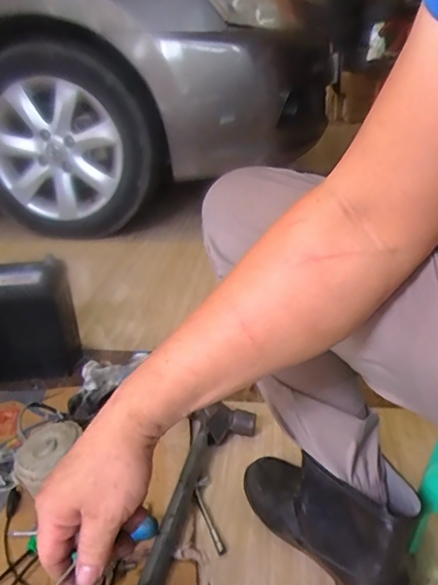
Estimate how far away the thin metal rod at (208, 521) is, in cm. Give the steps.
Endpoints: (195, 489), (223, 555)
Physical size ≈ 9.5 cm
Apparent size = √((223 − 195)² + (555 − 489)²) = 72 px
Focal length ≈ 490 px
Distance = focal length × physical size / apparent size = 490 × 9.5 / 72 = 64.7 cm
